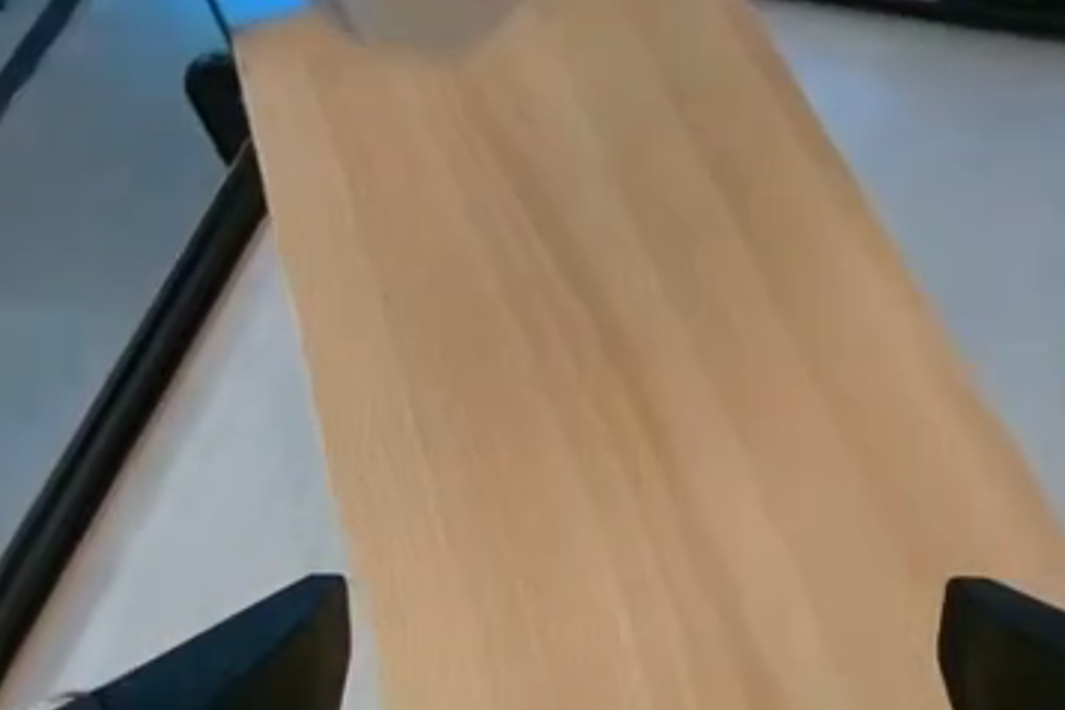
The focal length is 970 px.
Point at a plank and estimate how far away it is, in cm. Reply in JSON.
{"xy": [607, 448], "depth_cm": 29.4}
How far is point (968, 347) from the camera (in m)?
0.457
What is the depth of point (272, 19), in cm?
39.5
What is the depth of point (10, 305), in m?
1.645
